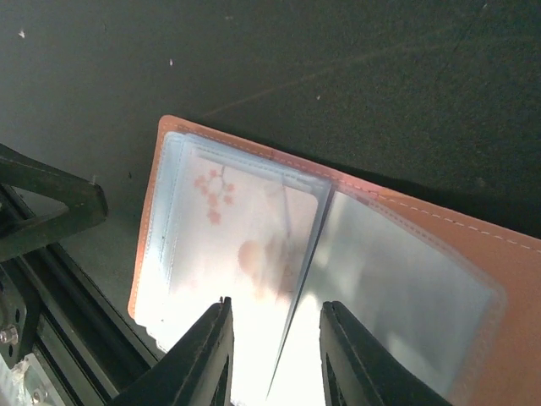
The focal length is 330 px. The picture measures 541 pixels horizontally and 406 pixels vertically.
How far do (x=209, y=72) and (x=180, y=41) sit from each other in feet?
0.079

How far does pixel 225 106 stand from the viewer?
137 millimetres

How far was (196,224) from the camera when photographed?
0.131 m

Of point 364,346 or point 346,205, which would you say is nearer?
point 364,346

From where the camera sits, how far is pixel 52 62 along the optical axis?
0.211 metres

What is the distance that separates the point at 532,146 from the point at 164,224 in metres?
0.128

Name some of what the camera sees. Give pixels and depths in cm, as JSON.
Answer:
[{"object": "card", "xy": [275, 364], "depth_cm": 11.7}]

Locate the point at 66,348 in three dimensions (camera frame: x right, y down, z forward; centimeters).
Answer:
(-13.6, 9.8, 22.2)

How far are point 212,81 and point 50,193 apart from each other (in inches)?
3.10

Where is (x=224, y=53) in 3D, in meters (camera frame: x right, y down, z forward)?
(-0.017, -0.062, 0.135)

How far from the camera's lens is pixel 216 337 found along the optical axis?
0.241 feet

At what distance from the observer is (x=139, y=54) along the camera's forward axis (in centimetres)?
16.4

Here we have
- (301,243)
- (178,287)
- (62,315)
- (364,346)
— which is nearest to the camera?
(364,346)

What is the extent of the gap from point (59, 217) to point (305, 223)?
3.97 inches

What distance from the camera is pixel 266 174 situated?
113 millimetres

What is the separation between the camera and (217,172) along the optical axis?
12.3 cm

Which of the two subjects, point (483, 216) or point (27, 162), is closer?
point (483, 216)

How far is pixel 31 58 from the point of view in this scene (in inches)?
8.88
